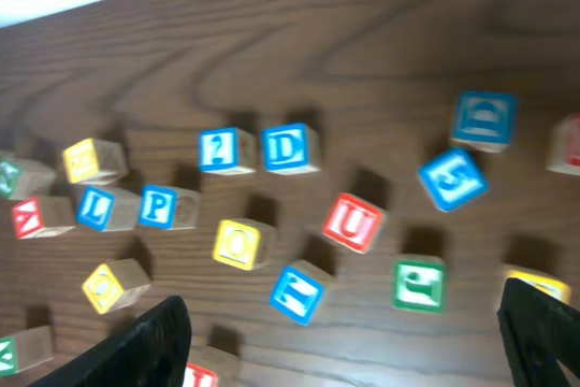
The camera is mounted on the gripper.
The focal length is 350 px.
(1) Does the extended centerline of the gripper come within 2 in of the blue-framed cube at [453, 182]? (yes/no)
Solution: No.
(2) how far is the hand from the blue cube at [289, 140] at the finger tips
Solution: Around 6.4 in to the blue cube at [289, 140].
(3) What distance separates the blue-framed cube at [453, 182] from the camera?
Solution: That's 8.2 in.
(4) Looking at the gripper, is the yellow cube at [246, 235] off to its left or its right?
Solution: I'd say left.
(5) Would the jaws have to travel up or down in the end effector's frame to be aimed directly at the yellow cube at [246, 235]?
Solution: Move down.
